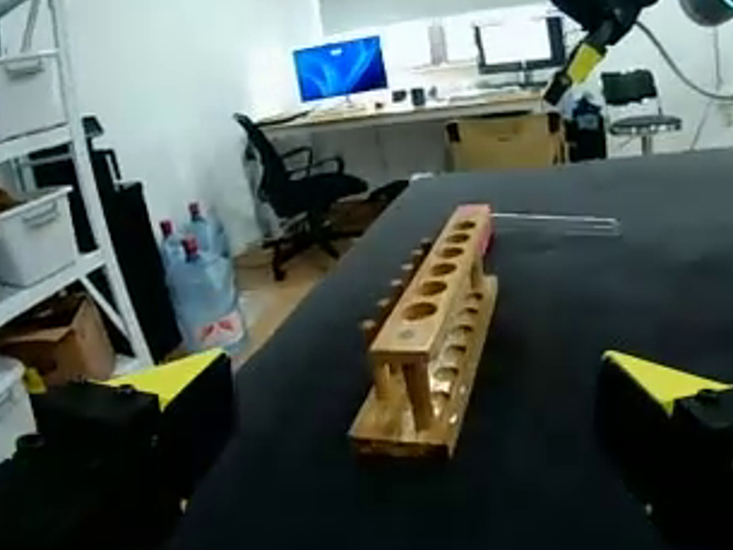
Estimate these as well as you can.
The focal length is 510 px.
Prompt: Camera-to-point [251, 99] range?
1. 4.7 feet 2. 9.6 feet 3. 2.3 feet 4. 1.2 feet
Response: 2.

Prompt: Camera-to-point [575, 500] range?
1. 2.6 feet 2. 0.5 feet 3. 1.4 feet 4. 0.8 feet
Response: 4.

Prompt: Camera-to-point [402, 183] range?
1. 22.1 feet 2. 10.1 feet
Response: 2.

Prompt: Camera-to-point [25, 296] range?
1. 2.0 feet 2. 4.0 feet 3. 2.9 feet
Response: 2.

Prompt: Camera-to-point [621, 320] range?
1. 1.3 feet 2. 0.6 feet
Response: 1.

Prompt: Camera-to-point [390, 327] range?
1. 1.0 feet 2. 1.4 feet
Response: 1.

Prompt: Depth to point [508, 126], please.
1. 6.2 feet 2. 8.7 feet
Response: 1.

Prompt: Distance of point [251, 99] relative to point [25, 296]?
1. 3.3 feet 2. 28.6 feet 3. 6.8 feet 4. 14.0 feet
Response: 3.

